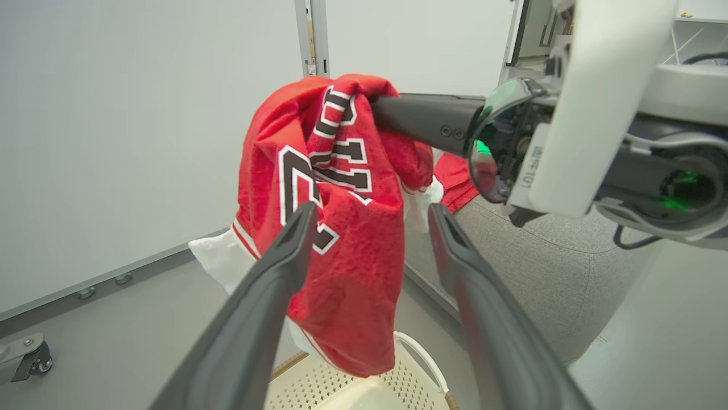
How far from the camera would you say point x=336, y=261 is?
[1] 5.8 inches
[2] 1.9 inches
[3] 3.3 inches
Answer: [1] 5.8 inches
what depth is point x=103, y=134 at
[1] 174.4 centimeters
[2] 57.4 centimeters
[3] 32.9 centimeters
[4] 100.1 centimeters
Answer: [2] 57.4 centimeters
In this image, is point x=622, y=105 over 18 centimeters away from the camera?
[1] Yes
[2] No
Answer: [2] No
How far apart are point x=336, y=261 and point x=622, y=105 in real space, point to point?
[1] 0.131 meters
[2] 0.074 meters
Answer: [1] 0.131 meters
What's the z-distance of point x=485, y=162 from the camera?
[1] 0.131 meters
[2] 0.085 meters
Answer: [1] 0.131 meters
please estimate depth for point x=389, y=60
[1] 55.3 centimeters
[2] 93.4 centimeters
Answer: [2] 93.4 centimeters
